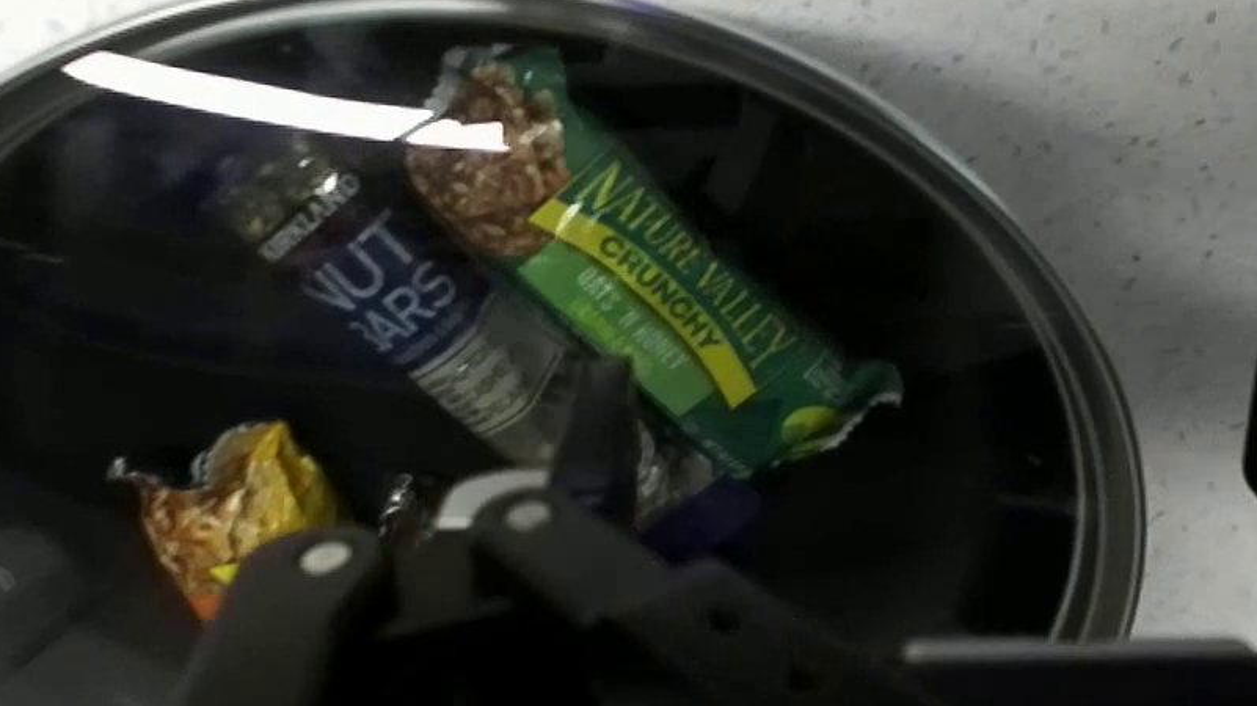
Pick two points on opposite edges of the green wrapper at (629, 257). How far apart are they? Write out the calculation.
Physical size ≈ 12.5 cm
Edges: (440, 81), (829, 445)
Apparent size = √((829 − 440)² + (445 − 81)²) = 533 px
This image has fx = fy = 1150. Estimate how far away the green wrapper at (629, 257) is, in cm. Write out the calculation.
Distance from the camera = focal length × physical size / apparent size = 1150 × 12.5 / 533 = 27.0 cm
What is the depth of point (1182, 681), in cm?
8.9
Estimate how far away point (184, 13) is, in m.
0.200
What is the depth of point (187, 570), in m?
0.282
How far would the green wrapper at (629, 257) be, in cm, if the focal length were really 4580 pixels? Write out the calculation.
Distance from the camera = focal length × physical size / apparent size = 4580 × 12.5 / 533 = 107.4 cm
